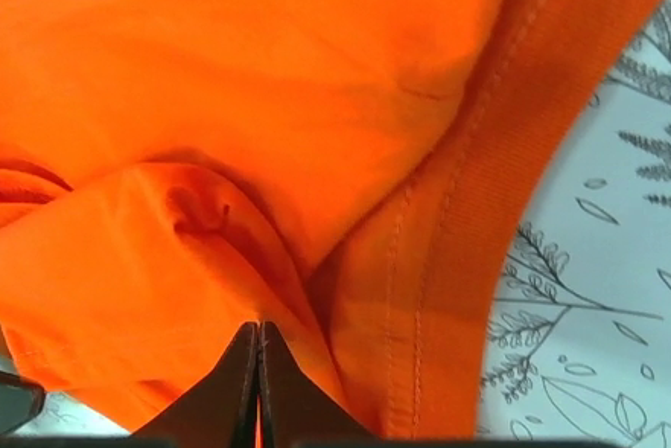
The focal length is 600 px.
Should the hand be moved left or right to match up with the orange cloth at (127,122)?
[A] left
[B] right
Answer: A
